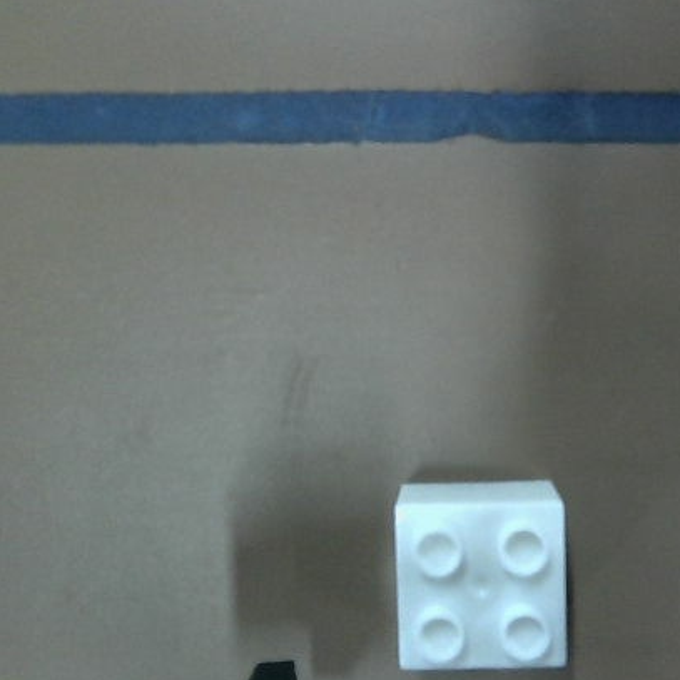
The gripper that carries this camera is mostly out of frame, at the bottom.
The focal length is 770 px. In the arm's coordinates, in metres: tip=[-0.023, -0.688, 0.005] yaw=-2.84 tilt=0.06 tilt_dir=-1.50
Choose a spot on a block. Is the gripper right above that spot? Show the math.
Block: pixel (478, 545)
Where the gripper would land: (511, 652)
Gap right in the image ≈ -0.008 m
Gap up in the image ≈ 0.030 m
Image right, in the arm's axes = (cos(yaw), sin(yaw)) = (cos(-2.84), sin(-2.84)) = (-0.955, -0.297)
Image up, in the arm's axes = (-sin(yaw), cos(yaw)) = (0.297, -0.955)
Move = gap right × image right + gap up × image up = -0.008 × (-0.955, -0.297) + 0.030 × (0.297, -0.955) = (0.017, -0.026) m
New position = tip + move = (-0.023, -0.688) + (0.017, -0.026) = (-0.006, -0.714) m
Length of the move = √(0.017² + (-0.026)²) = 0.031 m
Lined up (within 0.02 m)? 0.031 ≥ 0.02, so no
